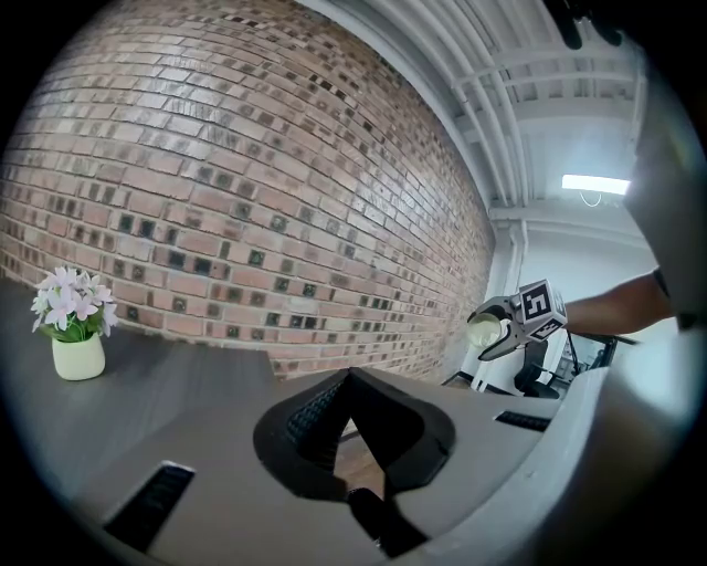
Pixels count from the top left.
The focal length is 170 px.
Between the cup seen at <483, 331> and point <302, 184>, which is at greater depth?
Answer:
point <302, 184>
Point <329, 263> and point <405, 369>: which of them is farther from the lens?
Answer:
point <405, 369>
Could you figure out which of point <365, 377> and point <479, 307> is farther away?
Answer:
point <479, 307>
